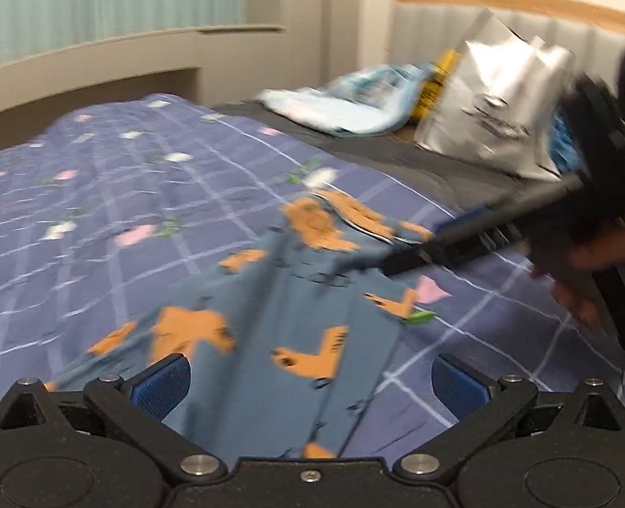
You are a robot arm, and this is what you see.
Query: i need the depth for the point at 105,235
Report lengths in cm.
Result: 36.8 cm
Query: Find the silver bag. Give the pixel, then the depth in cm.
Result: 492,121, 66.3 cm
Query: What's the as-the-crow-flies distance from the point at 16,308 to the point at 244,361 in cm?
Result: 25.4 cm
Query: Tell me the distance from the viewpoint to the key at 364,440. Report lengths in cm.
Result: There isn't a key in this view.
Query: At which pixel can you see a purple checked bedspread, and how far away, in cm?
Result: 81,221, 41.0 cm
